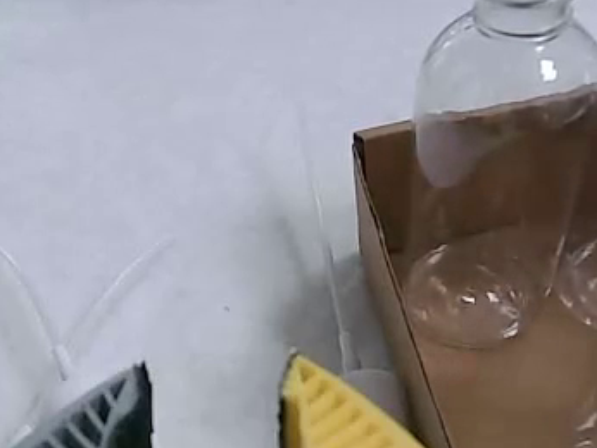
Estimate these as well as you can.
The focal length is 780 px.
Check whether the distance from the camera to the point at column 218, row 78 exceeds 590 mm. No
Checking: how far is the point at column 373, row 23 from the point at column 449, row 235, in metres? 0.153 m
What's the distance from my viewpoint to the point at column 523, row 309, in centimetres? 24.1 cm
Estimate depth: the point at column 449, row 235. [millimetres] 230 mm
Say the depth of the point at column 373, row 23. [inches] 13.9 in
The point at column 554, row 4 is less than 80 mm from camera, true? No
